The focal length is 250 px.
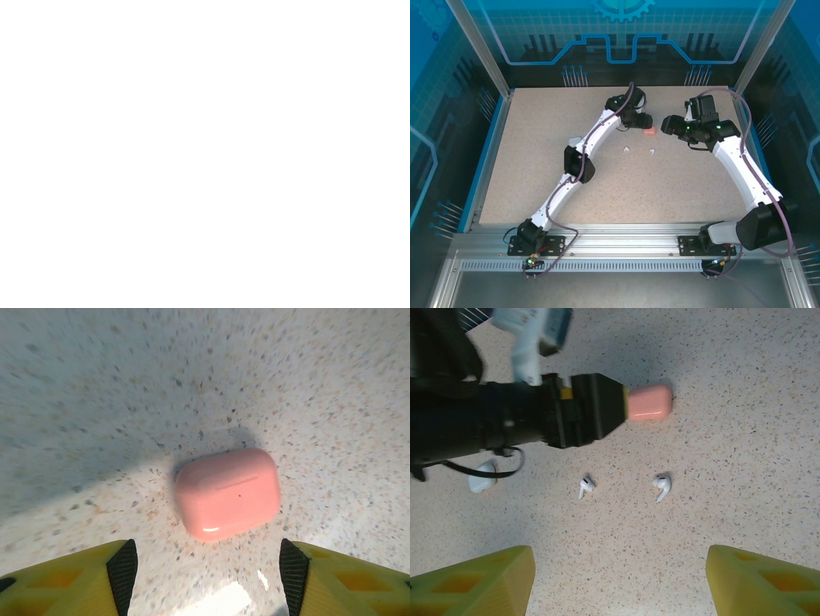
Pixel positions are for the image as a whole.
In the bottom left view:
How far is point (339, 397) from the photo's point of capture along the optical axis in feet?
0.60

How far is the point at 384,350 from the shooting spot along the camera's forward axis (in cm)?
19.8

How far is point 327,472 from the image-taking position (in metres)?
0.18

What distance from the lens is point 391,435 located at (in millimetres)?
202

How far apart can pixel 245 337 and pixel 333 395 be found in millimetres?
78

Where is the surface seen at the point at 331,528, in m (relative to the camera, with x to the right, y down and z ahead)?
(0.093, 0.049, 0.181)

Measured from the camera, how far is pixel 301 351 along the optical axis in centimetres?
17.0

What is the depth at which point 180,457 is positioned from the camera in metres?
0.14

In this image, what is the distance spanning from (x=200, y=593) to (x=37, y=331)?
0.16 metres

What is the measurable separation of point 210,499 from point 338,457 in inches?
4.46

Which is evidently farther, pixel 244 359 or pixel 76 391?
pixel 244 359

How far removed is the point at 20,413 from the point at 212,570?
13.1 centimetres

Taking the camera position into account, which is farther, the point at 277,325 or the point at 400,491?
the point at 400,491

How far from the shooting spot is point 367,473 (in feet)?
0.63

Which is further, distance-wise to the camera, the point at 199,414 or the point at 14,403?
the point at 199,414

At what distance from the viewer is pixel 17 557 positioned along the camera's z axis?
0.381 feet

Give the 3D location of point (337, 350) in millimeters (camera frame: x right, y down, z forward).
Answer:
(98, -82, 181)
